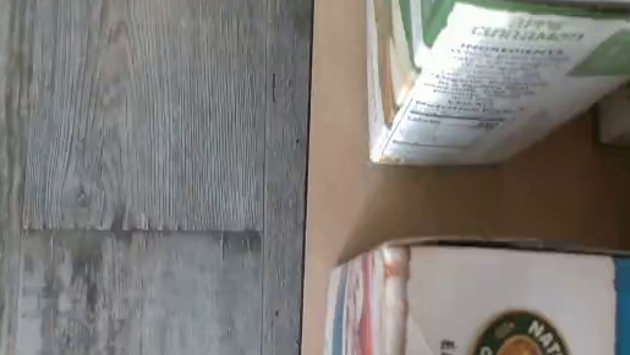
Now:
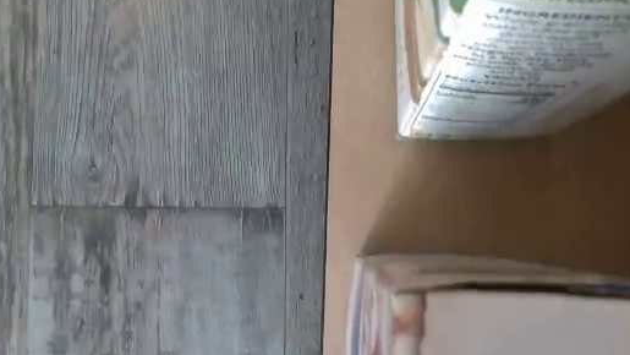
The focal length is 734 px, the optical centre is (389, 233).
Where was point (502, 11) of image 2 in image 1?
[463, 46]
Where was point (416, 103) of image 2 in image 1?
[388, 128]
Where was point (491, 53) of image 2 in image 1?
[454, 81]
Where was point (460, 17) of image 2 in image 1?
[431, 51]
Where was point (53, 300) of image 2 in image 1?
[41, 318]
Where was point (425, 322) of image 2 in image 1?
[409, 269]
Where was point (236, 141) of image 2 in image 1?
[218, 170]
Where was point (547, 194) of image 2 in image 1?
[500, 214]
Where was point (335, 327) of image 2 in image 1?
[313, 333]
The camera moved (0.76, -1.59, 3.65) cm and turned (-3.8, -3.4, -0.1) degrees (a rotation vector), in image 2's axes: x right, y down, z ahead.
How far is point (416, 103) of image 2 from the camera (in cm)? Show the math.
Match in image 1: (388, 128)
Lens distortion: small
Corrected for the turn = (388, 128) rotated by (3.8, 3.4, 0.1) degrees = (432, 78)
Shift in y = 78 − 103 = -25 px
Pixels from centre = 78 − 233 = -155 px
Depth = (focal length × move down − pixels from centre × move ahead) ÷ shift = (734 × (-1.59) − (-155) × 3.65) ÷ (-25) = (-1167.06 − (-565.75)) ÷ (-25) = -601.31 ÷ (-25) = 24.1 cm
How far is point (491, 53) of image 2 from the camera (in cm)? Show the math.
Match in image 1: (454, 81)
Lens distortion: small
Corrected for the turn = (454, 81) rotated by (3.8, 3.4, 0.1) degrees = (500, 28)
Shift in y = 28 − 53 = -25 px
Pixels from centre = 28 − 233 = -205 px
Depth = (focal length × move down − pixels from centre × move ahead) ÷ shift = (734 × (-1.59) − (-205) × 3.65) ÷ (-25) = (-1167.06 − (-748.25)) ÷ (-25) = -418.81 ÷ (-25) = 16.8 cm
